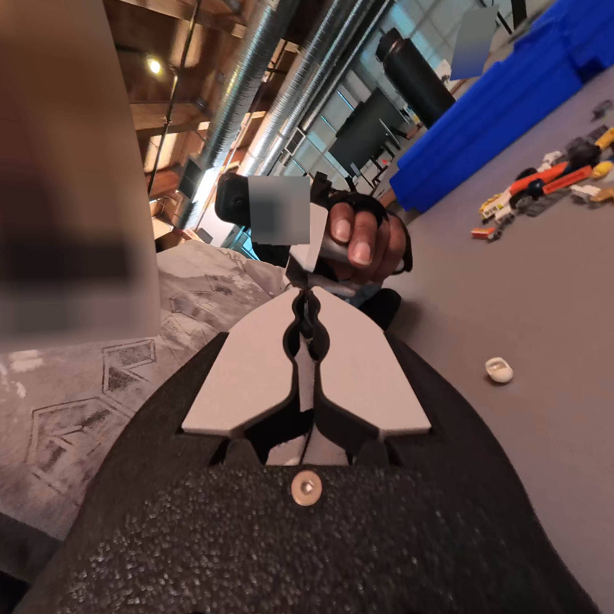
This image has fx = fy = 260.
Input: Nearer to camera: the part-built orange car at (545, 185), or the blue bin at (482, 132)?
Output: The part-built orange car.
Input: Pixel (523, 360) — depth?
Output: 16.6 centimetres.
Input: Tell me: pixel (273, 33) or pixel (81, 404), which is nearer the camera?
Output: Pixel (81, 404).
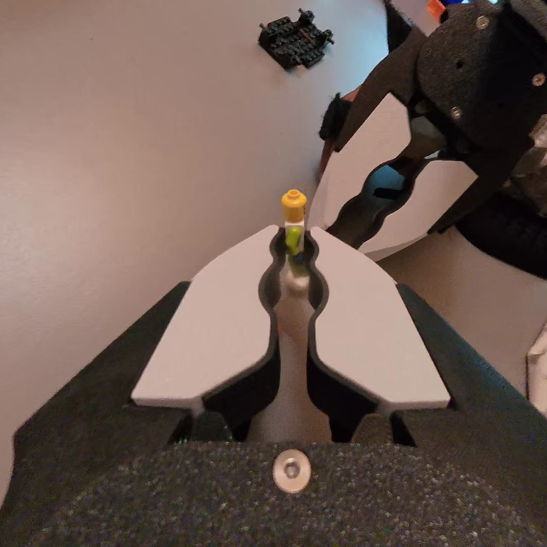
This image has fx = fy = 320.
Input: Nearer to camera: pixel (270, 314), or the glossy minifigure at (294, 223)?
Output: Pixel (270, 314).
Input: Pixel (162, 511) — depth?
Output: 4.8 centimetres.
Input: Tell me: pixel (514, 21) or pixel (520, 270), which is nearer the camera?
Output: Pixel (514, 21).
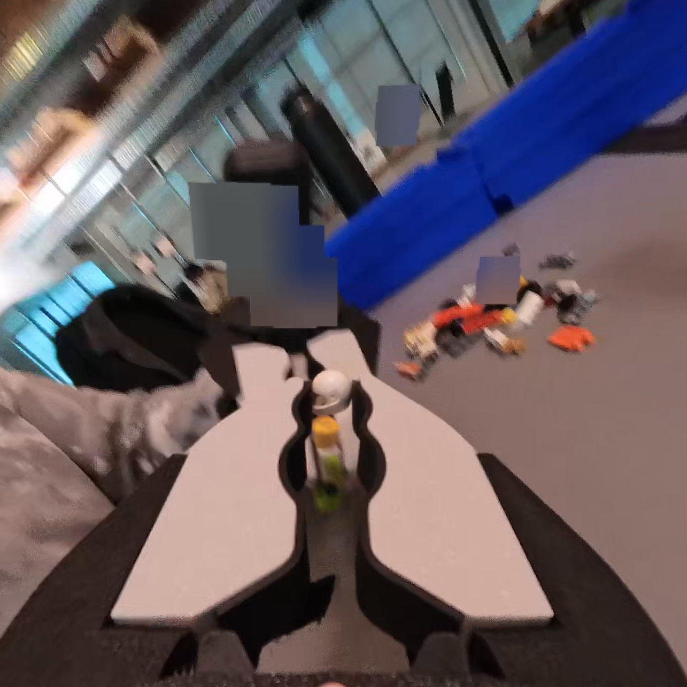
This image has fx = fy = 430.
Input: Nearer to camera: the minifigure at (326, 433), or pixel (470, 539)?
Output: Pixel (470, 539).
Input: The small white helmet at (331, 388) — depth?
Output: 14.3 centimetres.
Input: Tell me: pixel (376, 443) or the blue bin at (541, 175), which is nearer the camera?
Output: Pixel (376, 443).
